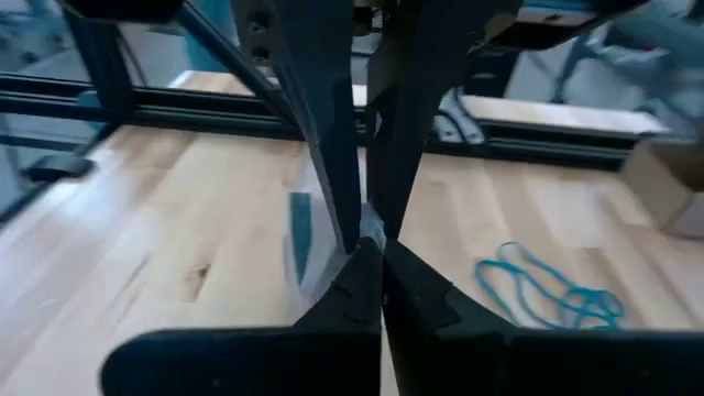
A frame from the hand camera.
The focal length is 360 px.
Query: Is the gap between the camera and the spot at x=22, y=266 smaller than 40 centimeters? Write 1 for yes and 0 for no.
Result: 1
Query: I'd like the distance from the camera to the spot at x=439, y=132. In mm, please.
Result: 434 millimeters
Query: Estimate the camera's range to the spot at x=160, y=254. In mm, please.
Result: 293 millimeters
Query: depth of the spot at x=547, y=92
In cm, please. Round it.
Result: 236 centimeters
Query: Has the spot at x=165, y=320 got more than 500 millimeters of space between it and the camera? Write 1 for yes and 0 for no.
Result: 0
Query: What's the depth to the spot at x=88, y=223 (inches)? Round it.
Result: 12 inches
